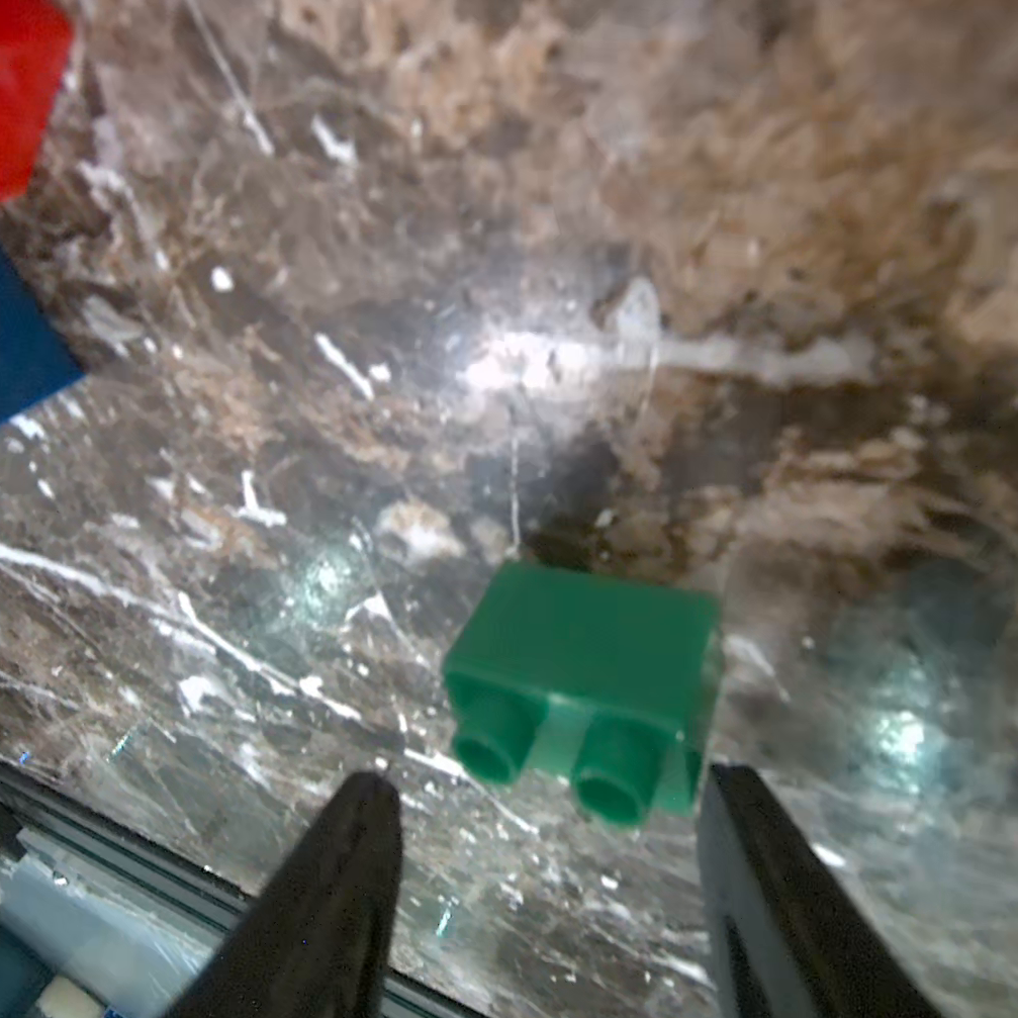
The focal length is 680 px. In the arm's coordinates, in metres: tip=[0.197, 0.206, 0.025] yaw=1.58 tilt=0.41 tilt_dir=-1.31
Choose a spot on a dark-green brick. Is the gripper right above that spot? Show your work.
Dark-green brick: pixel (586, 653)
Spot straight below the gripper: (598, 698)
Gap right in the image ≈ 0.002 m
Gap up in the image ≈ 0.026 m
Image right, in the arm's axes = (cos(yaw), sin(yaw)) = (cos(1.58), sin(1.58)) = (-0.009, 1.000)
Image up, in the arm's axes = (-sin(yaw), cos(yaw)) = (-1.000, -0.009)
Move = gap right × image right + gap up × image up = 0.002 × (-0.009, 1.000) + 0.026 × (-1.000, -0.009) = (-0.026, 0.002) m
Goal = tip + move = (0.197, 0.206) + (-0.026, 0.002) = (0.171, 0.208) m
Length of the move = √((-0.026)² + 0.002²) = 0.026 m
Lined up (within 0.02 m)? 0.026 ≥ 0.02, so no
